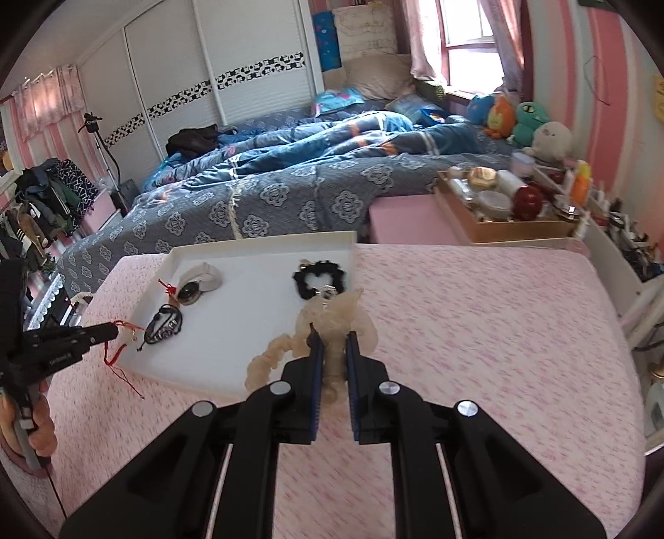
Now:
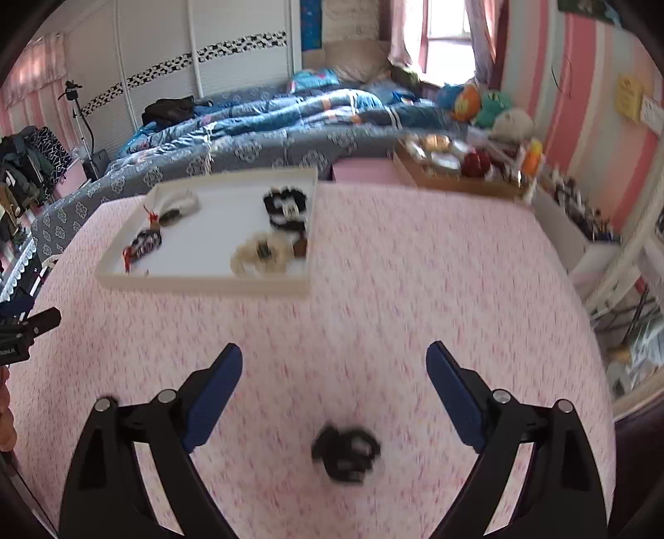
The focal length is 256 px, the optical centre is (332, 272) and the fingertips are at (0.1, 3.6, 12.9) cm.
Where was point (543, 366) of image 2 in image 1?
[590, 457]
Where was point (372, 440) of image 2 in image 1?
out of view
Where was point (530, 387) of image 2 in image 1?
[573, 482]
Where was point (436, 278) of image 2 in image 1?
[494, 376]
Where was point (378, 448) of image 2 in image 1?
out of view
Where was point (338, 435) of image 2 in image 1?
out of view
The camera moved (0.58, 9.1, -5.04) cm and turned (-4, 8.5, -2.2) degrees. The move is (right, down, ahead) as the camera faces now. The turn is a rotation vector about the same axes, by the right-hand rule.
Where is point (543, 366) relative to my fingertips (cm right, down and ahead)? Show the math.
Same point in image 1: (590, 457)
Lens distortion: too large to triangulate
Estimated depth ≈ 20.3 cm
Right of the camera ≈ 24.1 cm
Down from the camera ≈ 10.8 cm
From the fingertips = (right, down, depth) − fingertips = (24.1, 10.8, 20.3) − (0.1, 3.6, 12.9) = (24.0, 7.2, 7.4) cm
Between the fingers? no
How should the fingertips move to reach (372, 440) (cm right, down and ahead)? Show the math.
Same point in image 1: out of view, so can't triangulate
Estimated depth ≈ 15.4 cm
Right of the camera ≈ 2.9 cm
Down from the camera ≈ 12.2 cm
From the fingertips = (right, down, depth) − fingertips = (2.9, 12.2, 15.4) − (0.1, 3.6, 12.9) = (2.8, 8.6, 2.5) cm
Between the fingers? no
